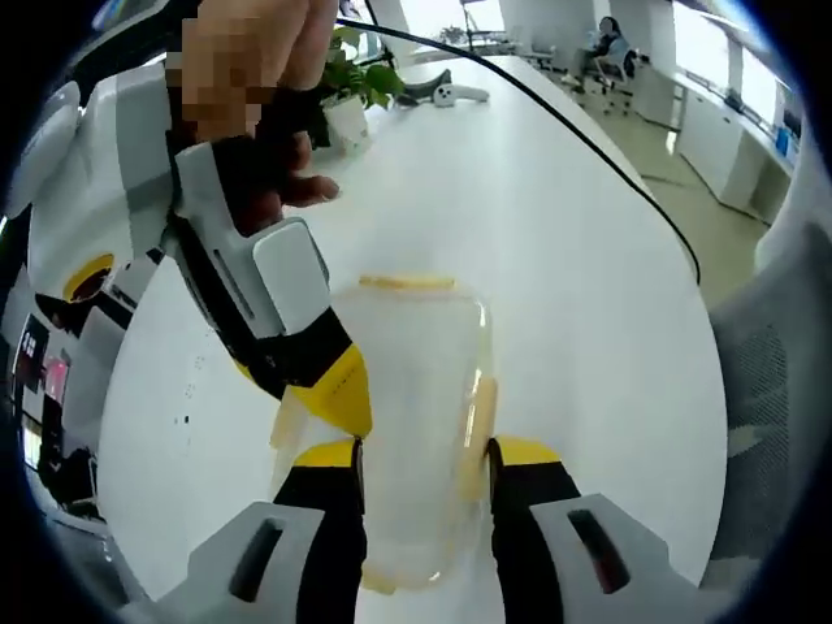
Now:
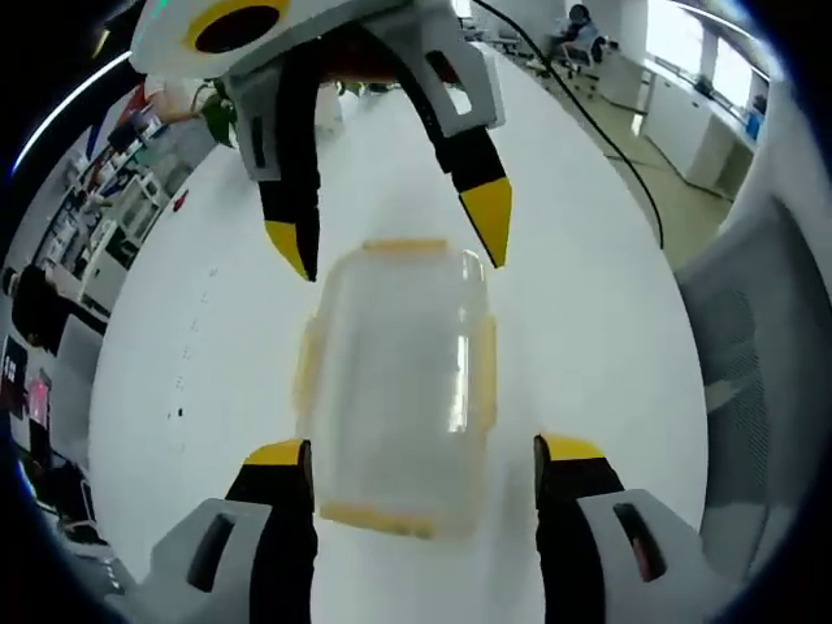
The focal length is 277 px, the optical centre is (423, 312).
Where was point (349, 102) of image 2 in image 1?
[376, 115]
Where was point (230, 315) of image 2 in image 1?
hidden
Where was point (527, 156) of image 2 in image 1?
[556, 177]
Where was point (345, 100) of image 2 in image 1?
[371, 114]
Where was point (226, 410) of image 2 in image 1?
[228, 424]
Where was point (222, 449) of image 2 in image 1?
[221, 461]
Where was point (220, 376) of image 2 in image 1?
[225, 390]
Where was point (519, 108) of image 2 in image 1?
[550, 124]
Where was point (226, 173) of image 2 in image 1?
hidden
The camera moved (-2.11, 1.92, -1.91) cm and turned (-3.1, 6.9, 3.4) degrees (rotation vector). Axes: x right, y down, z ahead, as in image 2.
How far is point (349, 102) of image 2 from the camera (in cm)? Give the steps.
Match in image 1: (376, 115)
Lens distortion: too large to triangulate
Depth ≈ 55.5 cm
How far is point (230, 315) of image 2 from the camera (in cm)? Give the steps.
Match in image 1: hidden, so can't triangulate
Depth ≈ 27.8 cm
